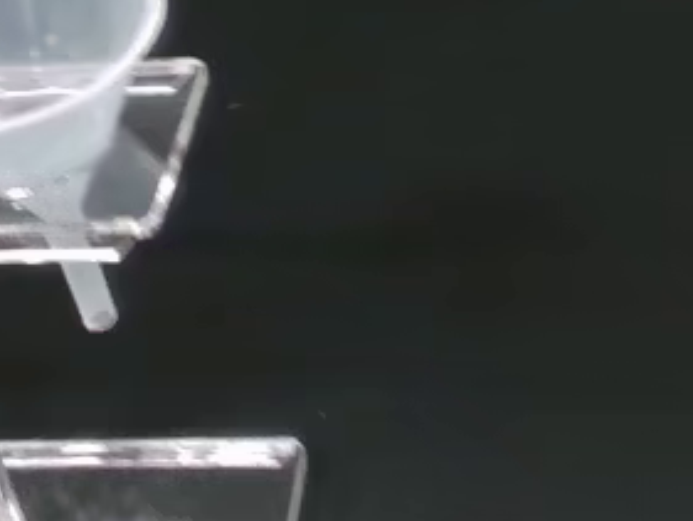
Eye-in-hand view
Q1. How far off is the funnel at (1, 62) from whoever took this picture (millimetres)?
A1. 433 millimetres

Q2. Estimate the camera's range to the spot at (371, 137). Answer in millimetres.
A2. 707 millimetres

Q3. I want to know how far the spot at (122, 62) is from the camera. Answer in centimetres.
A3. 36.9 centimetres

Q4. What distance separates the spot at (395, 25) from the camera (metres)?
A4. 0.775 metres

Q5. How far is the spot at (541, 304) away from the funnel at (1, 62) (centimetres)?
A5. 26.2 centimetres

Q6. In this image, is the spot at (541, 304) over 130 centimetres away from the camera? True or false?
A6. false

